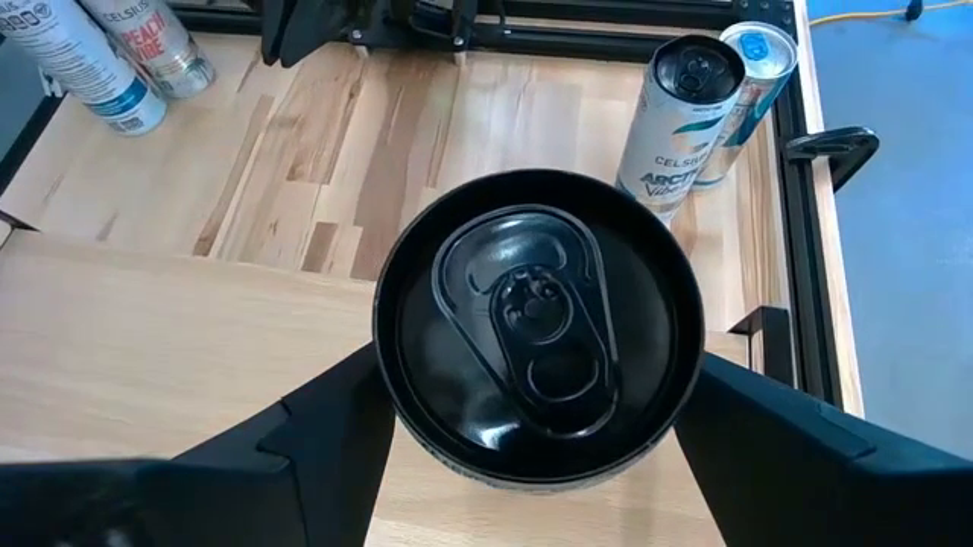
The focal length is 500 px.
Straight-line range from the fingertips to the can located at (x=694, y=70): 26 centimeters.
